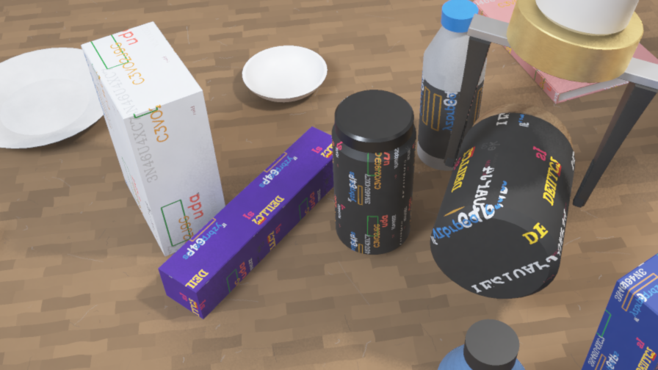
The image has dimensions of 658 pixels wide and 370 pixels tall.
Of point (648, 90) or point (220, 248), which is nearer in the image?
point (648, 90)

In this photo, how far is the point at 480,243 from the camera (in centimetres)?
51.1

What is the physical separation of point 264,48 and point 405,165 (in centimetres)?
34.8

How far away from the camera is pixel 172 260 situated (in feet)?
2.03

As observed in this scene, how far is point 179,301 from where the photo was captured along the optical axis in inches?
24.88

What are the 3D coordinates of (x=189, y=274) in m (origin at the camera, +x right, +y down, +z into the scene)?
(-0.112, 0.071, 0.609)

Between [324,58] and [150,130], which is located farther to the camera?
[324,58]

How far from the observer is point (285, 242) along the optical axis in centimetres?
67.8

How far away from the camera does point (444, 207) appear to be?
526 millimetres

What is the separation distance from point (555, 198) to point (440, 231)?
3.22 inches

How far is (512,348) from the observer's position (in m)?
0.42

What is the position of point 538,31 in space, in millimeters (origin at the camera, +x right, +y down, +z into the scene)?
(121, -88, 439)

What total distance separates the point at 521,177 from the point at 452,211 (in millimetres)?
54

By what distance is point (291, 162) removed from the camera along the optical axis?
0.69m

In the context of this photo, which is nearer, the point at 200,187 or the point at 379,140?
the point at 379,140

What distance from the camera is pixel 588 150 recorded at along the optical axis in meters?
0.75

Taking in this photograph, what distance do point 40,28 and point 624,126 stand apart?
71.1 centimetres
